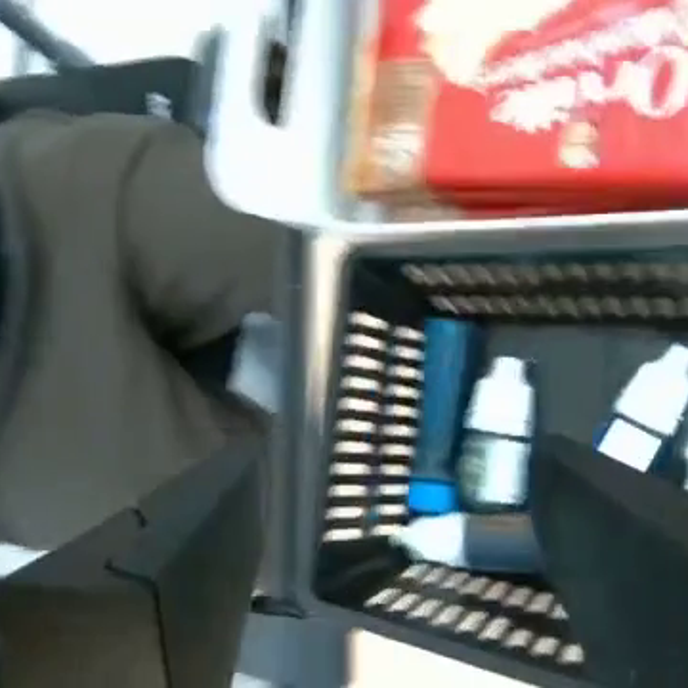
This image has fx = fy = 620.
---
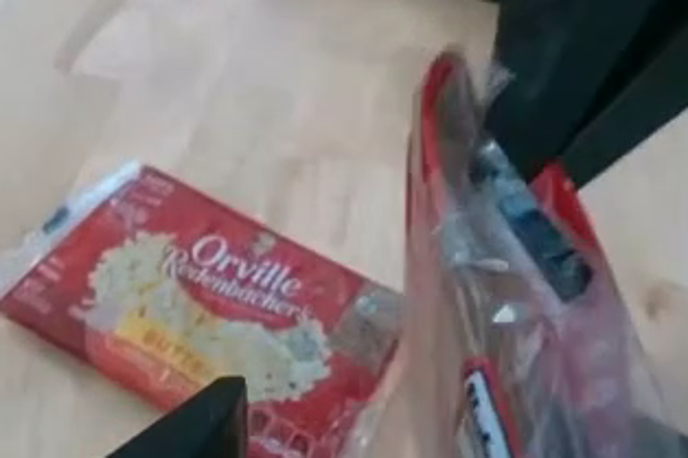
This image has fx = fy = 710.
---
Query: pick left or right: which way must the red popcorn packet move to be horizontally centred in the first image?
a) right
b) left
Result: b)
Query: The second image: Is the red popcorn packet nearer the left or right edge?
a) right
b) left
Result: b)
